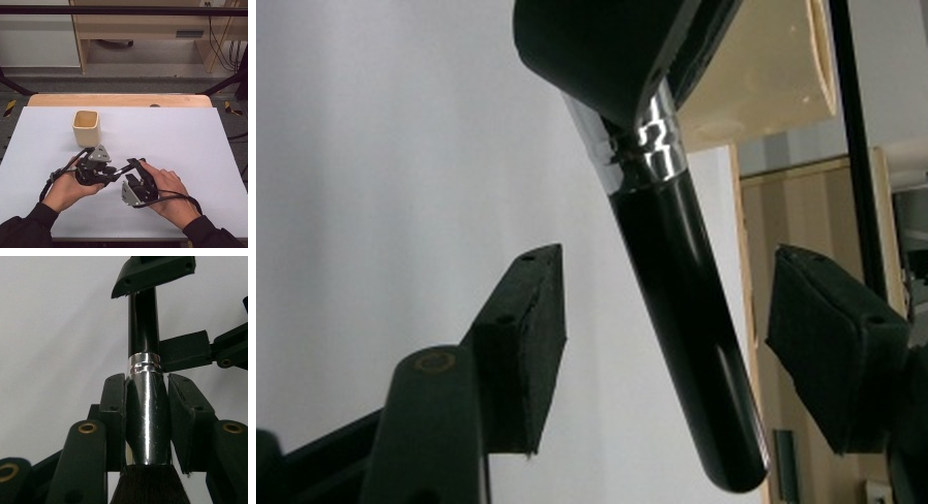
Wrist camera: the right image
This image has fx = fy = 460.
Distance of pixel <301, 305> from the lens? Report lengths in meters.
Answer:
0.12 m
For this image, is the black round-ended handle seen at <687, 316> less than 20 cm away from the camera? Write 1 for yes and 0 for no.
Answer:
1
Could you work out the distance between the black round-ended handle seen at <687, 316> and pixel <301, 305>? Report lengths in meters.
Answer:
0.10 m
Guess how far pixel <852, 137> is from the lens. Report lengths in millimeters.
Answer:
1009 mm
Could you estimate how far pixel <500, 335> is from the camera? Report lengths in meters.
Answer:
0.07 m
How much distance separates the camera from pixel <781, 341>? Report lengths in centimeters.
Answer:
9 cm
